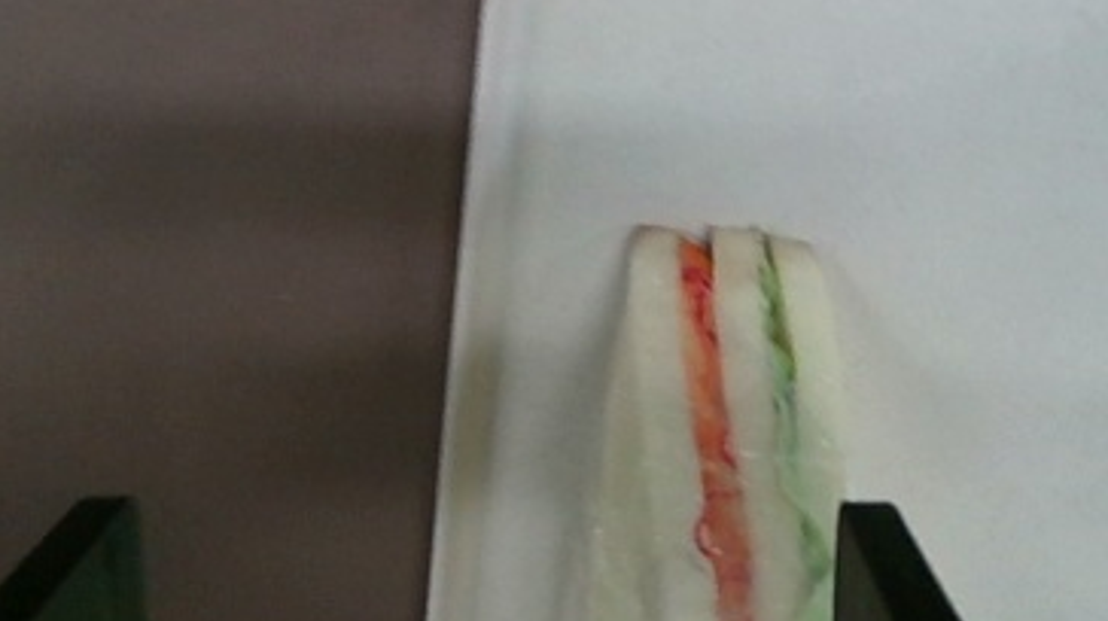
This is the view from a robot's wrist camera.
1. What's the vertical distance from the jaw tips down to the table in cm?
15.3 cm
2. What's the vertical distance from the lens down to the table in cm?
30.9 cm
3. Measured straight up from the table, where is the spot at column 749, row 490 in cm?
5.1 cm
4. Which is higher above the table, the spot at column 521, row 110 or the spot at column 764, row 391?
the spot at column 764, row 391
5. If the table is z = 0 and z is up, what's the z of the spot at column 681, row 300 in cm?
2.0 cm
